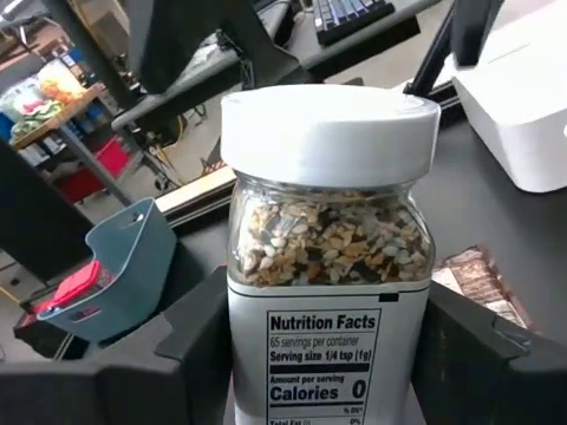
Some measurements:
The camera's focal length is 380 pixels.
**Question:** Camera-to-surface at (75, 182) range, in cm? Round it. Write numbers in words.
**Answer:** two hundred ninety-five centimetres

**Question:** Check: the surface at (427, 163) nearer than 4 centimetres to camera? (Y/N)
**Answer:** N

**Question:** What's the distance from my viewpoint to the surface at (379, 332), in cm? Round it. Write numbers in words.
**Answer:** eight centimetres

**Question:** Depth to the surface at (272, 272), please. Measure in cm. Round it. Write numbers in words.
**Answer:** seven centimetres

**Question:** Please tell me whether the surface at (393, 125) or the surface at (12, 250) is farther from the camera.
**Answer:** the surface at (12, 250)

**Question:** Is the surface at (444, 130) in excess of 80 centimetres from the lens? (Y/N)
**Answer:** N

